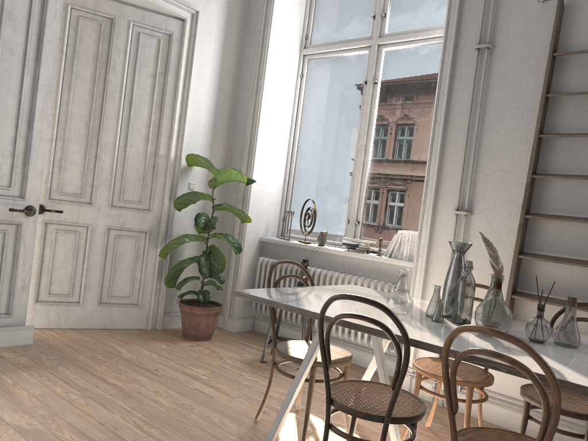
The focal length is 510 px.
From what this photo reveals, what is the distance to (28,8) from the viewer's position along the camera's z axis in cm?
360

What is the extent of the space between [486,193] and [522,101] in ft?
2.09

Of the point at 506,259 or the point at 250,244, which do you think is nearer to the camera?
the point at 506,259

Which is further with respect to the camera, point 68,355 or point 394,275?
point 394,275

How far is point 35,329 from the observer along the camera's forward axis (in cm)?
419

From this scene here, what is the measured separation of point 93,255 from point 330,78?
2772mm

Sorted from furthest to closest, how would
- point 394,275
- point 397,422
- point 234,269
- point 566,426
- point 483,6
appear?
point 234,269, point 394,275, point 483,6, point 566,426, point 397,422

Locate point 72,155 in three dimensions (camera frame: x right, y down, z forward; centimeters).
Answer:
(-185, -58, 426)

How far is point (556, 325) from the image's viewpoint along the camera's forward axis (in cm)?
315

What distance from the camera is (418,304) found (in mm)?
2901

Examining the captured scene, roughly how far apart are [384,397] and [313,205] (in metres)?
2.97

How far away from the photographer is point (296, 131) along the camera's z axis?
17.2ft

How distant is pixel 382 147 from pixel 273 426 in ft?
9.25

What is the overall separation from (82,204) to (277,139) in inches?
76.3

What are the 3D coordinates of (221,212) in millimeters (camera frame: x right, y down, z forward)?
(-733, -128, 5137)

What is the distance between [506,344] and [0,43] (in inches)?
143

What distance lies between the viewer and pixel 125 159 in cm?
444

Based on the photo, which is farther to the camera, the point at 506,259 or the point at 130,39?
the point at 130,39

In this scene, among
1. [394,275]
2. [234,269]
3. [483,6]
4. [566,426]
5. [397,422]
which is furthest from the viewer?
[234,269]

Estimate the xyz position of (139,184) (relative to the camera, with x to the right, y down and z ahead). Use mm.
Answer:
(-1373, -362, 4516)

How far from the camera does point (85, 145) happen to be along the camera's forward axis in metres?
4.30

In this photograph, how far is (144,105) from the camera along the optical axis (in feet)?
14.7

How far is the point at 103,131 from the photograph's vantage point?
14.2ft
